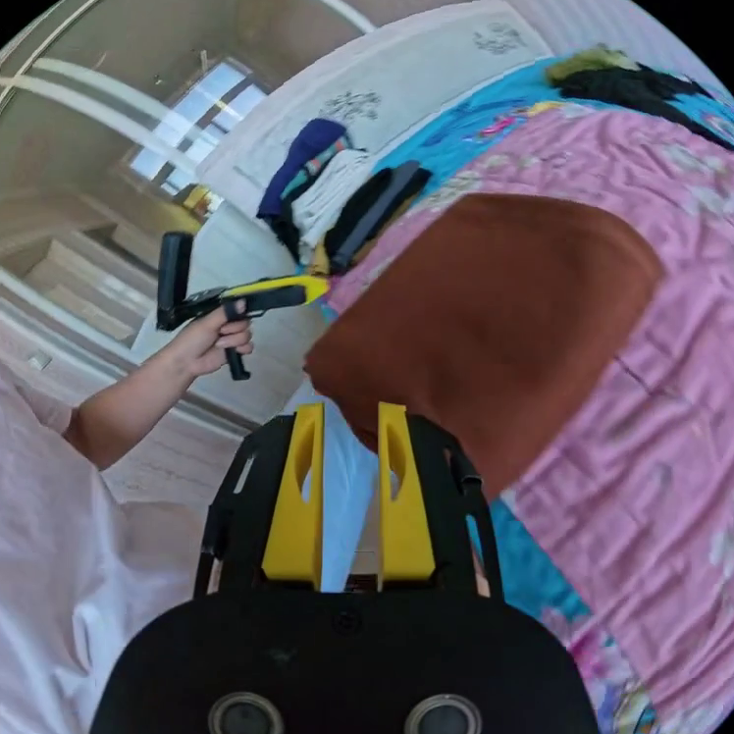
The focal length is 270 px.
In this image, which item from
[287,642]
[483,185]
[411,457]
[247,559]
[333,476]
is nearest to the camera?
[287,642]

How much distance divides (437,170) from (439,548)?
3.149ft

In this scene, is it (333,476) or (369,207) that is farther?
(369,207)

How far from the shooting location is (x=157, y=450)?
1.302 meters

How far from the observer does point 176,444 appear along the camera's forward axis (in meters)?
1.443

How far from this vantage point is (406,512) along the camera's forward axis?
0.069m

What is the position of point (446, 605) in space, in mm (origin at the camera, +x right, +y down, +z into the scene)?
(17, 47, 40)

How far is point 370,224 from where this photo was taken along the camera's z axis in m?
0.690

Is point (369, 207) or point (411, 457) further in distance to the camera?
point (369, 207)

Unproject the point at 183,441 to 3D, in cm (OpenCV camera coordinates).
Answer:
(-121.4, 46.3, 150.7)

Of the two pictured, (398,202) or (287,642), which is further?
(398,202)

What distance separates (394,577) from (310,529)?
25 millimetres

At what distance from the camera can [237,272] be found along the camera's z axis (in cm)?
137.5

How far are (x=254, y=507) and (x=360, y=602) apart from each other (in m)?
0.041

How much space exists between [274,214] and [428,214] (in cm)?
42.5

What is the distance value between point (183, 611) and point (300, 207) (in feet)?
2.867

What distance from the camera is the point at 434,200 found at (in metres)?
0.617

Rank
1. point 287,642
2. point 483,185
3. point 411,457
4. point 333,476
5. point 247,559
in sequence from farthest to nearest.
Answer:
point 483,185 → point 333,476 → point 411,457 → point 247,559 → point 287,642

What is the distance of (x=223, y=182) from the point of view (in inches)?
36.90

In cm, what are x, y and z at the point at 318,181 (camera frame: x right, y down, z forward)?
(-13.4, -56.4, 72.0)

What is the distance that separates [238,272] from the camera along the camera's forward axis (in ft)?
4.517

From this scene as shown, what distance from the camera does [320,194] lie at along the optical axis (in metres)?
0.724

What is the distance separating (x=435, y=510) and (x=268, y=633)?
0.175ft
